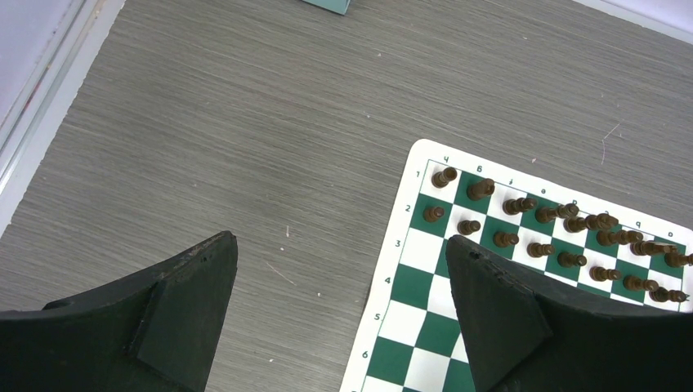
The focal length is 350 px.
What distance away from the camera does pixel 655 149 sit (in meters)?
0.393

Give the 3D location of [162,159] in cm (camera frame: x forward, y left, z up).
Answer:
(34.3, 17.9, 3.8)

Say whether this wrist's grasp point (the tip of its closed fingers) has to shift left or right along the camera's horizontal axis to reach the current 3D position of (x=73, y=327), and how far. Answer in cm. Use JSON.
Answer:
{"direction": "left", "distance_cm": 4.5}

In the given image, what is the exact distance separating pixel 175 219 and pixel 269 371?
6.58 inches

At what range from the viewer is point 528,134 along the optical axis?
382 mm

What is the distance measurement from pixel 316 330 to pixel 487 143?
0.260 meters

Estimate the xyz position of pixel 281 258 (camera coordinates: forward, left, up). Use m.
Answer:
(0.338, 0.062, -0.058)

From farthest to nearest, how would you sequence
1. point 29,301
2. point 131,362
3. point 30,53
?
point 30,53
point 29,301
point 131,362

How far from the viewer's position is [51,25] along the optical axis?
0.369 m

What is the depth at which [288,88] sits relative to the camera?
0.366 meters

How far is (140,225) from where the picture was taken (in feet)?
1.084

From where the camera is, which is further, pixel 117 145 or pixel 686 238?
pixel 686 238

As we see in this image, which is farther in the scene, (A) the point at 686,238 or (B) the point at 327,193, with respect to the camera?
(A) the point at 686,238

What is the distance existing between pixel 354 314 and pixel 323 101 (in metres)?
0.216

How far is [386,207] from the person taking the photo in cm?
35.5

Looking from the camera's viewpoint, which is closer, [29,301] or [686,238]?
[29,301]

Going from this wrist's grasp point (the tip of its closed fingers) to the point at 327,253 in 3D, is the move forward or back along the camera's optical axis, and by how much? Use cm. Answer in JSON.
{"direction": "forward", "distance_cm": 19.3}

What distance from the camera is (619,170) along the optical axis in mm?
385

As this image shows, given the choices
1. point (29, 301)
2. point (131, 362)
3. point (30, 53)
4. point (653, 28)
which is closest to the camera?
point (131, 362)

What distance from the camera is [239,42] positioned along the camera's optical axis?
369mm

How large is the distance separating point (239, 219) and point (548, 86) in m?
0.365

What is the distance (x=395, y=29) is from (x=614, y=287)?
359 millimetres

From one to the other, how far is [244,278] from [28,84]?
0.978ft

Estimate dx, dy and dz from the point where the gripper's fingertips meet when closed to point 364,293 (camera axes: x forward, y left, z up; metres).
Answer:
(0.190, -0.021, -0.074)

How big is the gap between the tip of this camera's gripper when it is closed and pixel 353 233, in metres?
0.199

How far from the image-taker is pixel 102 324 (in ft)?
0.220

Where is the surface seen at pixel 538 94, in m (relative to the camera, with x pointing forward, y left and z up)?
(0.391, -0.215, 0.116)
